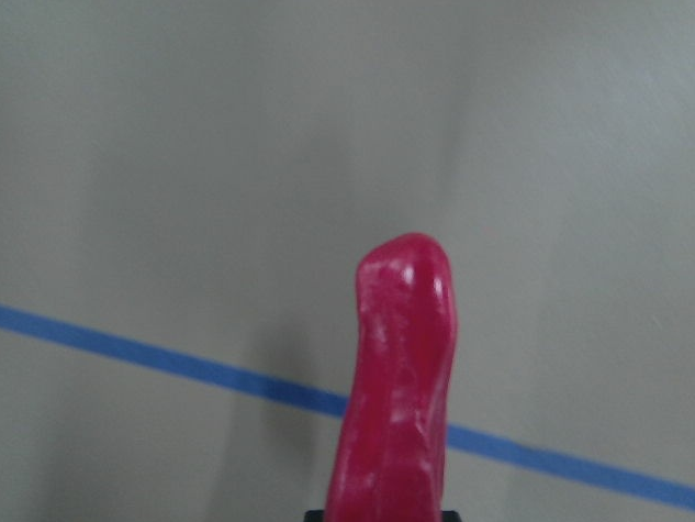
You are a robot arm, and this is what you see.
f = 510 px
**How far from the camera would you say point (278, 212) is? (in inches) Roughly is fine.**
9

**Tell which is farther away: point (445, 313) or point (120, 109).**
point (120, 109)

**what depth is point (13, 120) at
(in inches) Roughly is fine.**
9

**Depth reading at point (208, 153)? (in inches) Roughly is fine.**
9

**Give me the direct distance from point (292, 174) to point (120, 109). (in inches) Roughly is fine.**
3

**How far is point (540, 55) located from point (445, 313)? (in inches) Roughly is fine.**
6

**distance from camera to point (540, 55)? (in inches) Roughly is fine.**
9

